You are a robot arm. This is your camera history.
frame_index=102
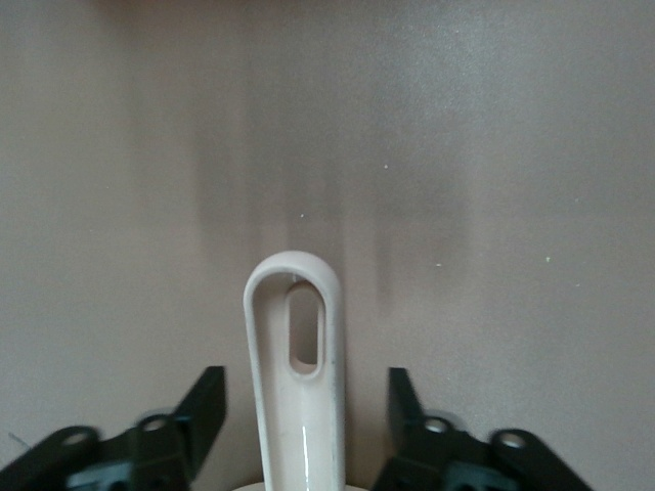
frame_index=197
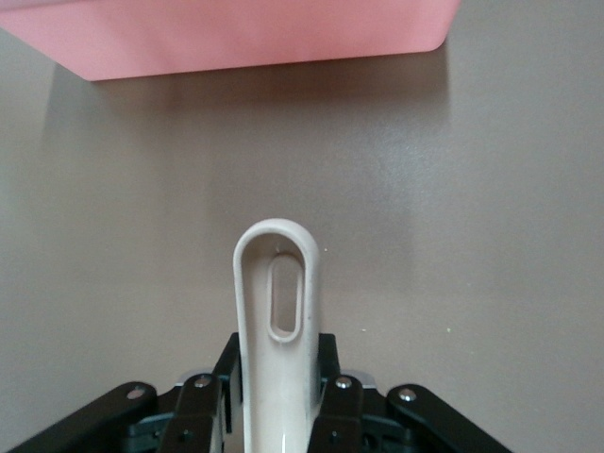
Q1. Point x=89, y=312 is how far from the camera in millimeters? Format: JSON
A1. {"estimate_mm": 274}

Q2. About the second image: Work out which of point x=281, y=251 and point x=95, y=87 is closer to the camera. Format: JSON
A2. {"estimate": "point x=281, y=251"}

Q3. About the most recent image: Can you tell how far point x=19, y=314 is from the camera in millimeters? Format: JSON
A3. {"estimate_mm": 284}

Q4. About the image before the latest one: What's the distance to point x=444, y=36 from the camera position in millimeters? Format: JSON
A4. {"estimate_mm": 200}

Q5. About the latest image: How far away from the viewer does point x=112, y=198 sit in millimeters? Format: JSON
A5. {"estimate_mm": 288}

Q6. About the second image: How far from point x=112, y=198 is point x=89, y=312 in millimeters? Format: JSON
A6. {"estimate_mm": 89}

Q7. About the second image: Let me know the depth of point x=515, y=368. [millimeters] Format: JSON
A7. {"estimate_mm": 218}

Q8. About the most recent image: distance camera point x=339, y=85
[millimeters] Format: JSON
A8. {"estimate_mm": 270}

